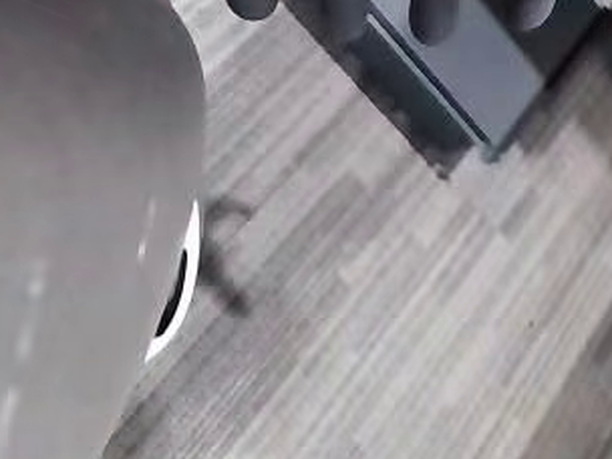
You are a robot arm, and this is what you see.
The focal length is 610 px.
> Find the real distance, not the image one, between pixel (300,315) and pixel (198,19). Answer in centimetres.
Taking depth into account, pixel (300,315) and pixel (198,19) are 33.1 cm apart.
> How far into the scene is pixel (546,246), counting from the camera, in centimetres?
The distance from the camera to pixel (546,246) is 78.5 cm.
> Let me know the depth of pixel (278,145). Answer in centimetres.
The photo places pixel (278,145) at a depth of 67.5 cm.
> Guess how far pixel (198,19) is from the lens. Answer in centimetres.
Pixel (198,19) sits 65.0 cm from the camera.
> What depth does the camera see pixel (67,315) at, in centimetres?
Pixel (67,315) has a depth from the camera of 12.6 cm.
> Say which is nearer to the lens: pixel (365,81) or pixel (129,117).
Measured from the camera, the closer of pixel (365,81) and pixel (129,117) is pixel (129,117).
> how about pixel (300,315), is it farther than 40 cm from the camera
Yes.
